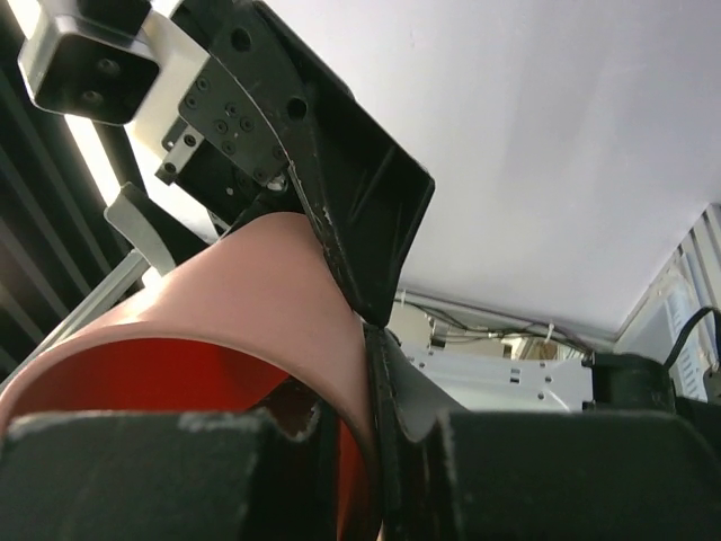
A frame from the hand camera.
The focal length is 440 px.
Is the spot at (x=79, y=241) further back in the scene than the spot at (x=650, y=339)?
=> yes
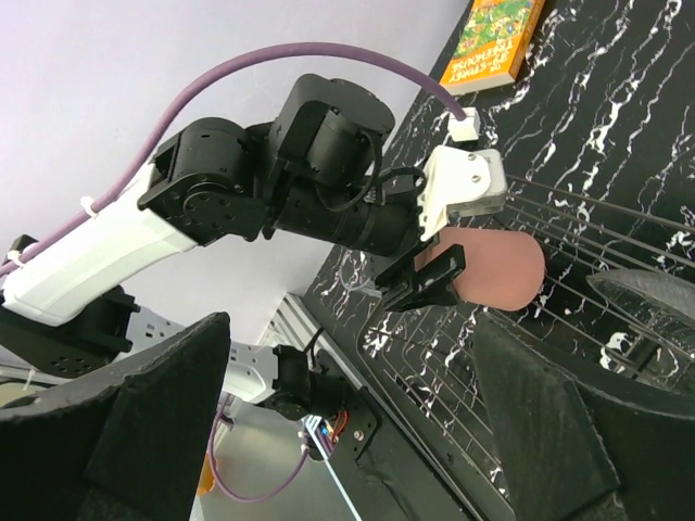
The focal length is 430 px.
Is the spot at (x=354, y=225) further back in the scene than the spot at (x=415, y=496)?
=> no
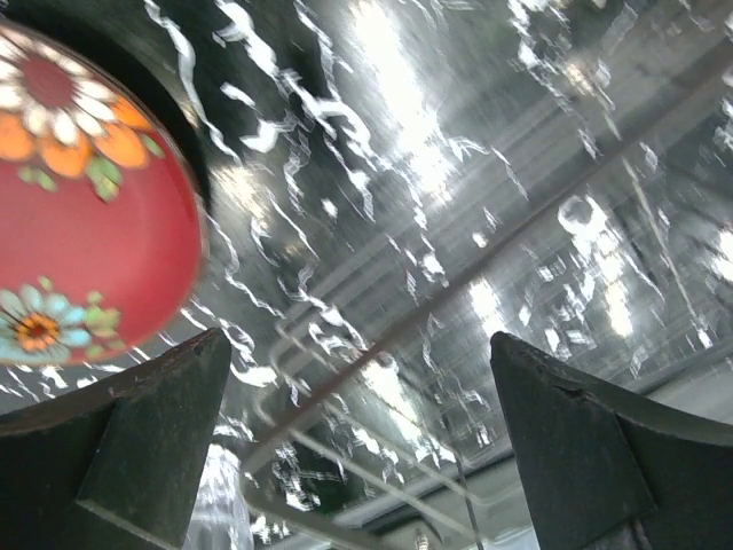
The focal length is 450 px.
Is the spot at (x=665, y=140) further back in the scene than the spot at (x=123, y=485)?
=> yes
